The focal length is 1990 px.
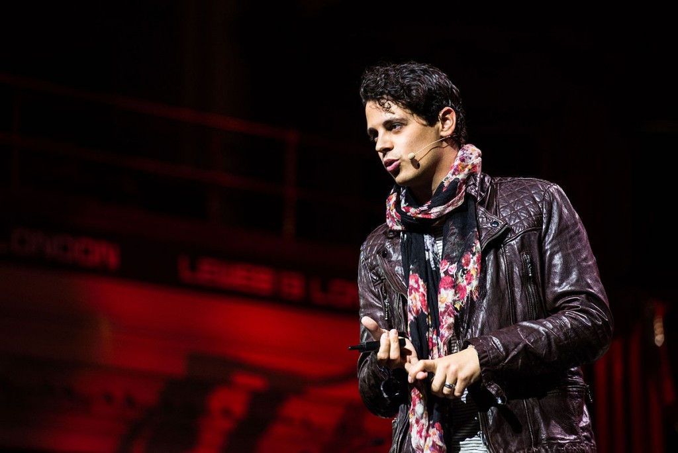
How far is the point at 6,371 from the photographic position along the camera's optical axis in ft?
43.6

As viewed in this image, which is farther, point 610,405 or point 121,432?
point 610,405

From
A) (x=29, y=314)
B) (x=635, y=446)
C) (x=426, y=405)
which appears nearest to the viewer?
(x=426, y=405)

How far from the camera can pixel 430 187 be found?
213 inches

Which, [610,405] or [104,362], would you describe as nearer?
[104,362]

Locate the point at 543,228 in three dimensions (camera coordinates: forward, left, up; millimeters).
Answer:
(5096, -522, -6)

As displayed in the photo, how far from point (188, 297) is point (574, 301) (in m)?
10.4

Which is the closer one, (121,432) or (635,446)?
(121,432)

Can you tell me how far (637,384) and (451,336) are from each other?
12429 mm

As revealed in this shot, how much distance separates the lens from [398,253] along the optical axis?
546cm

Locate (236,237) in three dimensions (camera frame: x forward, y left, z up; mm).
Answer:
(15902, 816, -87)

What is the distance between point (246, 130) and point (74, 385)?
4089 mm

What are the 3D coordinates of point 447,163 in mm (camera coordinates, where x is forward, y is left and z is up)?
(5418, -294, 172)

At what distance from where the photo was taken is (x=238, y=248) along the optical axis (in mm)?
15902

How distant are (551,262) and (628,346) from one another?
12.3 m

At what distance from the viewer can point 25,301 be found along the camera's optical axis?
13.7 metres

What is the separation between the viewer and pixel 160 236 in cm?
1509

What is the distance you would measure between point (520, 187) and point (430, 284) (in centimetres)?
39

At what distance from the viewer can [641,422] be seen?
17041mm

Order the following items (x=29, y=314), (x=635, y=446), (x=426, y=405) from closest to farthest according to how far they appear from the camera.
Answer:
(x=426, y=405) < (x=29, y=314) < (x=635, y=446)

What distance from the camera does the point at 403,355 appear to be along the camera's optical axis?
15.6ft

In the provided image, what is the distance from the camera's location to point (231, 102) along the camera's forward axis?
20113 mm

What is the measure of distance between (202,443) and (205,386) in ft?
1.69
